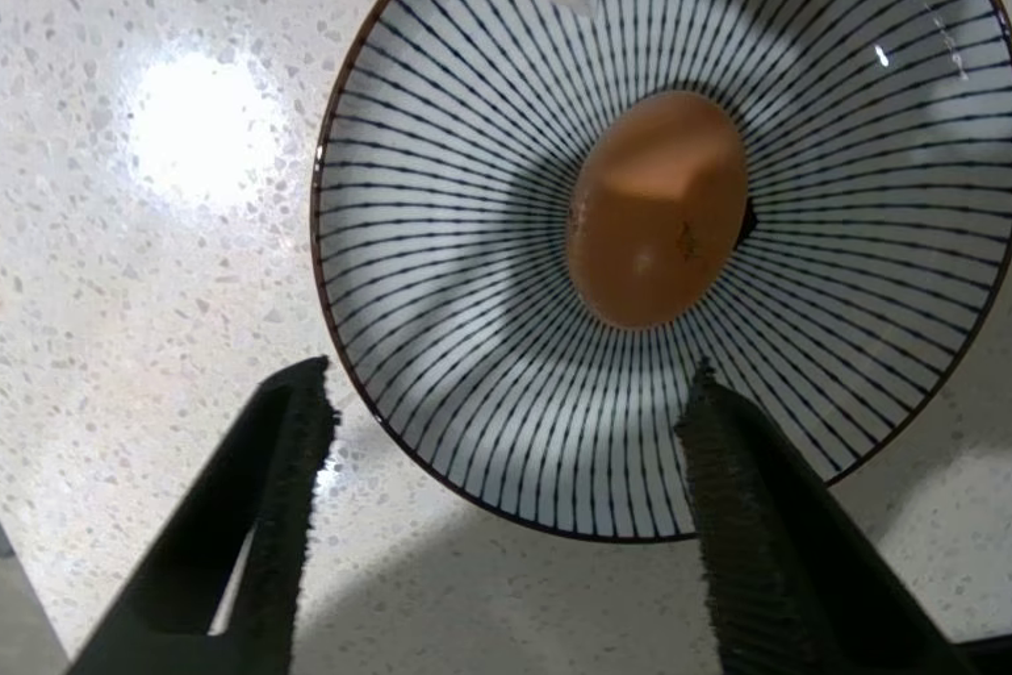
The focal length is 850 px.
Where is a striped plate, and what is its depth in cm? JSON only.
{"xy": [435, 226], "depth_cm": 24.6}
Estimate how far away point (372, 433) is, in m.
0.287
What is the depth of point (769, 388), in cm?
26.2
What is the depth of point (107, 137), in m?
0.247
